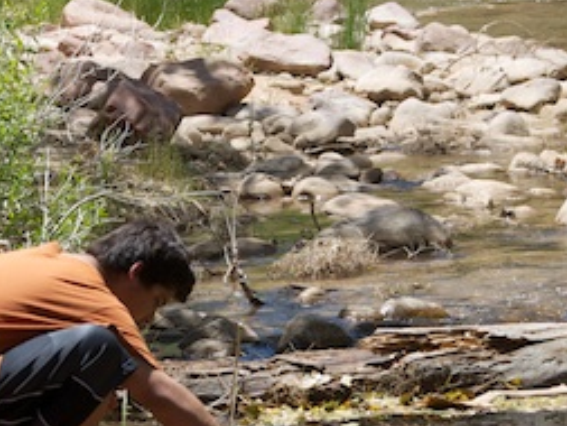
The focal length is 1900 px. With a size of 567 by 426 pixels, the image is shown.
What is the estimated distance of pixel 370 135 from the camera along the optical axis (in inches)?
492

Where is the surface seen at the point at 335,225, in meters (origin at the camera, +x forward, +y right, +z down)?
(9.29, 0.25, 0.06)

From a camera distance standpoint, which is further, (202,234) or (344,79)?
(344,79)

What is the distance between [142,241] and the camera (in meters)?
4.20

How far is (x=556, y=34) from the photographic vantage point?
17388mm

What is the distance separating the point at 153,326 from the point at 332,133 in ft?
17.7

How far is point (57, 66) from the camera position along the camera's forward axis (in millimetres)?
11239

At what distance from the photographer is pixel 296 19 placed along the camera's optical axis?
16.5m

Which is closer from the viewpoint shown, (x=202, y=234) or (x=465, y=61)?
(x=202, y=234)

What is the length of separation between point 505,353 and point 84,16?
10.2 m

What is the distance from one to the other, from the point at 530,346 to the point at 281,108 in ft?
24.2

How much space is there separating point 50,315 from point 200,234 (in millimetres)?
4889

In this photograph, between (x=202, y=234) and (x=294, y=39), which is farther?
(x=294, y=39)

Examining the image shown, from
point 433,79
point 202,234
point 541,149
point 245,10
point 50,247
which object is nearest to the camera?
point 50,247

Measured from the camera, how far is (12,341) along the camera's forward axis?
408 cm

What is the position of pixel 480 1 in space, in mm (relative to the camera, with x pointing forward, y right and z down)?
(20841, 2146, -2309)

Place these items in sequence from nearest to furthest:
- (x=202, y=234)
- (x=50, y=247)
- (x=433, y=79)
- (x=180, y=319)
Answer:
(x=50, y=247) < (x=180, y=319) < (x=202, y=234) < (x=433, y=79)

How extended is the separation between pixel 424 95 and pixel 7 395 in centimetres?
1011

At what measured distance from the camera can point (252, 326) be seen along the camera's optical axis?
7.11m

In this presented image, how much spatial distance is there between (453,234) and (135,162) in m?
1.63

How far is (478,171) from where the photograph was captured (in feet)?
36.2

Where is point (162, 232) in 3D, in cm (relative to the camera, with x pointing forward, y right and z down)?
(425, -27, 4)

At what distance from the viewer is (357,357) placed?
18.5 feet
